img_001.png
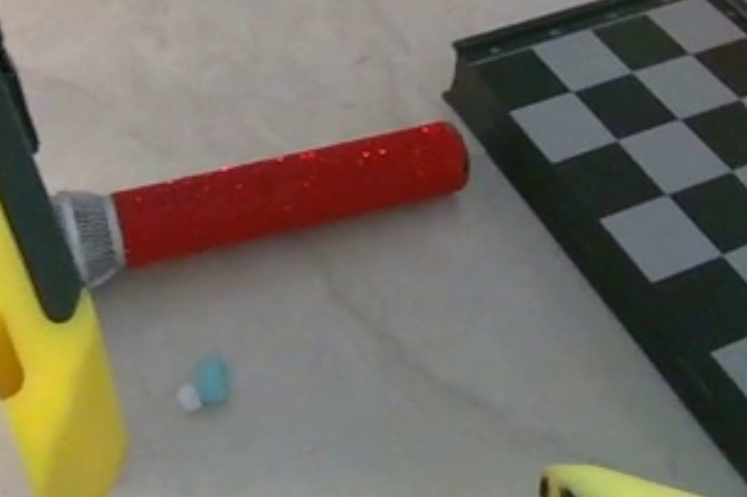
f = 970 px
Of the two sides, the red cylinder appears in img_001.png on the left.
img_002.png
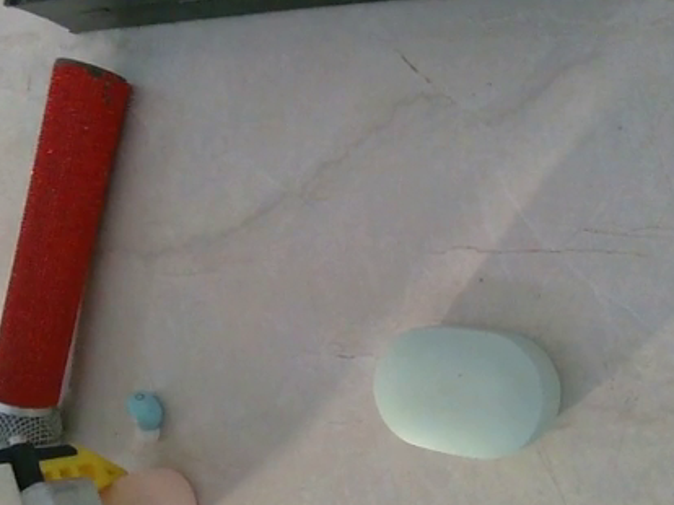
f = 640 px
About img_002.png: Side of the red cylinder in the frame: left.
